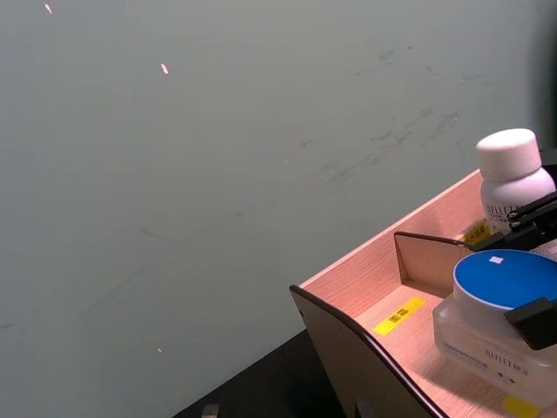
Prompt: Estimate the camera's range to the spot at pixel (495, 64).
Response: 49cm.

Prompt: depth from camera for the spot at pixel (113, 318)
Response: 37cm.

Prompt: how much further back is the spot at pixel (233, 314) compared to the spot at pixel (36, 185)
Response: 9cm.

Prompt: i need the depth for the spot at pixel (446, 143)
Response: 48cm.

